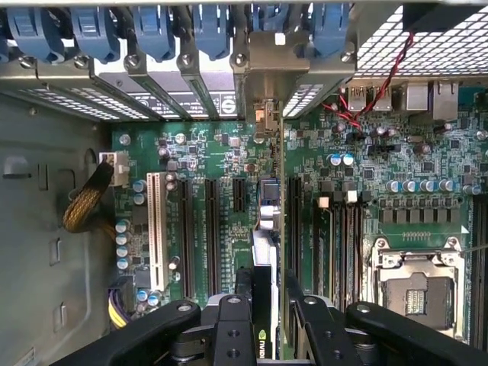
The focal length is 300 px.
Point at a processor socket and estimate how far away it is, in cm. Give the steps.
Location: (415, 293)
Opposite edges: (369, 288), (464, 288)
Apparent span = 464 − 369 = 95 px
Physical span ≈ 7.5 cm
Distance = focal length × physical span ÷ apparent span = 300 × 7.5 ÷ 95 = 23.7 cm
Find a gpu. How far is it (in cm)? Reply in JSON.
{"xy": [268, 210], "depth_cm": 16.3}
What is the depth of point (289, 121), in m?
0.218
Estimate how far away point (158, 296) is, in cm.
22.6
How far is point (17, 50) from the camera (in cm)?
11.1
